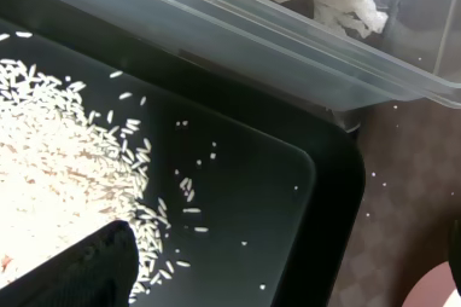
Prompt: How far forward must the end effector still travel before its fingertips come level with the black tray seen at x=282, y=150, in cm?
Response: 11.1 cm

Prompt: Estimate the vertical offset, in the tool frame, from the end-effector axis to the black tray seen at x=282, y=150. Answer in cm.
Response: down 4.7 cm

